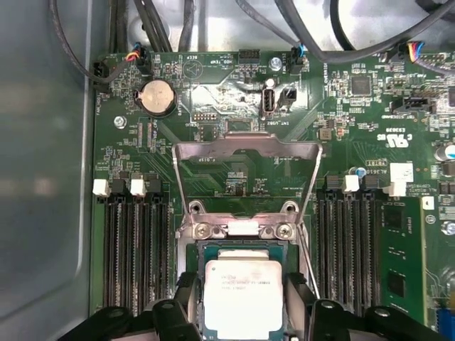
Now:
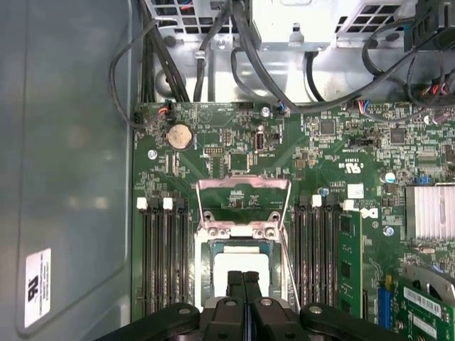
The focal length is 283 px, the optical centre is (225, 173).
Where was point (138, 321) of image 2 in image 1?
on the gripper
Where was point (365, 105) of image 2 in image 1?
[418, 48]
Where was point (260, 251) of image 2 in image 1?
[270, 257]
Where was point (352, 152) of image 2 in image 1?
[396, 119]
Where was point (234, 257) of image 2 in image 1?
[232, 265]
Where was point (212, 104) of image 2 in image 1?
[203, 55]
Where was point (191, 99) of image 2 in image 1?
[175, 51]
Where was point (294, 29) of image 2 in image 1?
out of view
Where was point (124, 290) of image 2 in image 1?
[76, 311]
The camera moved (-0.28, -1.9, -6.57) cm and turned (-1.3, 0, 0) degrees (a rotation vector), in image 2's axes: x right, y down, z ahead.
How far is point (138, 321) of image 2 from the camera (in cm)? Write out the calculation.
In image 1: it moves with the camera, so can't triangulate
Depth ≈ 9.6 cm
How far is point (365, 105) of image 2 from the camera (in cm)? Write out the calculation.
In image 1: (418, 48)
Lens distortion: small
Corrected for the turn = (418, 48) rotated by (1.3, 0, 0) degrees = (420, 40)
Disparity in y = 40 − 105 = -65 px
Pixels from centre = 40 − 173 = -133 px
Depth = (focal length × move down − pixels from centre × move ahead) / disparity = (283 × (-1.9) − (-133) × (-6.57)) / (-65) = (-537.7 − 873.81) / (-65) = -1411.51 / (-65) = 21.7 cm
